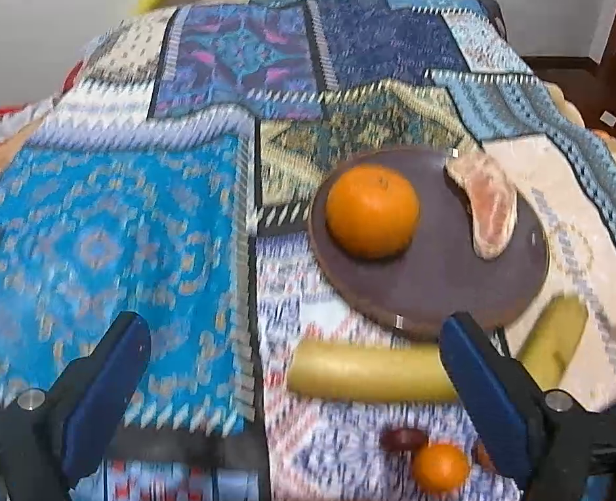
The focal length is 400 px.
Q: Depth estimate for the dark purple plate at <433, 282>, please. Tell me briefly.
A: 28.2 cm or so.
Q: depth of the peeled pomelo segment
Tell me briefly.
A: Its depth is about 30.4 cm.
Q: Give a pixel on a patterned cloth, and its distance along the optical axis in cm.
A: <112, 243>, 28.1 cm
